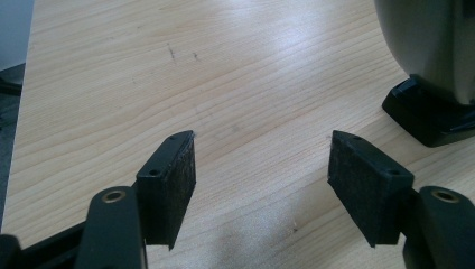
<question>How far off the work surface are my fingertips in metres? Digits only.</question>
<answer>0.049</answer>
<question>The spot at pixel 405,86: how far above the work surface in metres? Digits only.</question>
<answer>0.018</answer>
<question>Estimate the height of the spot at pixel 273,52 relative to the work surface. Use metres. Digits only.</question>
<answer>0.000</answer>
